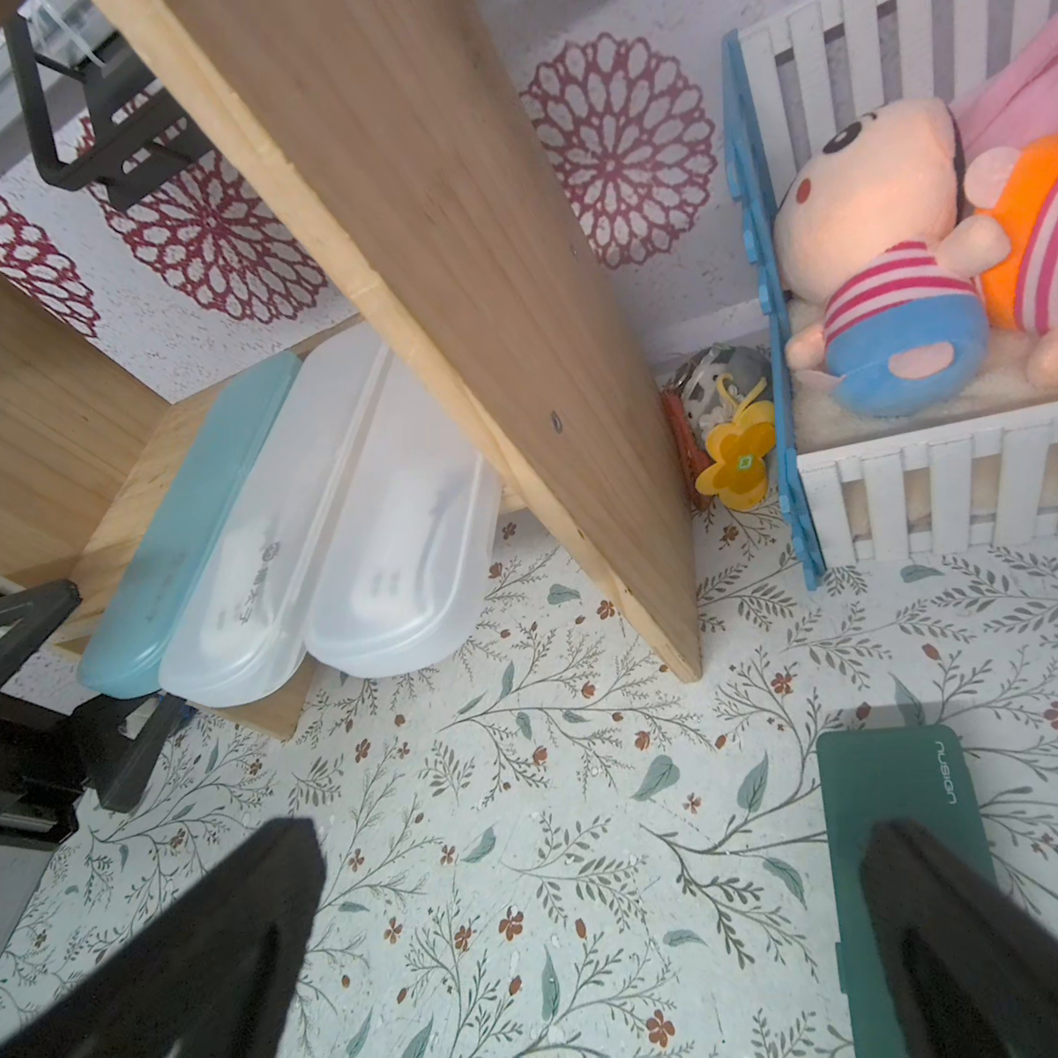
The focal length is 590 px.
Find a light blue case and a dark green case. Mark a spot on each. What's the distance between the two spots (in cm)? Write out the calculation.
Light blue case: at (143, 614), depth ≈ 29.8 cm
Dark green case: at (895, 773), depth ≈ 30.1 cm
Gap in the image plane ≈ 38.8 cm
Depth gap = 30.1 - 29.8 = 0.3 cm
Total distance = sqrt(gap in the image plane^2 + depth gap^2) = sqrt(38.8^2 + 0.3^2) = 38.8 cm
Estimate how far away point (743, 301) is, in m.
0.566
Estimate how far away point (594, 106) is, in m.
0.456
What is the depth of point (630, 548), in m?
0.320
